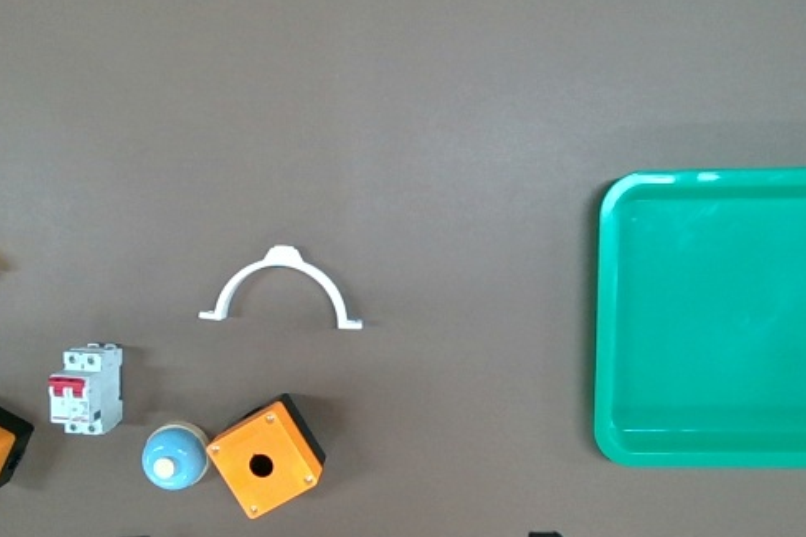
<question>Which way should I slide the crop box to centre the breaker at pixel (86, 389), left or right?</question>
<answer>Left.</answer>
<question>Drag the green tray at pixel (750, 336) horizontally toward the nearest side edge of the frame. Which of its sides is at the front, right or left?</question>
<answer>Right.</answer>
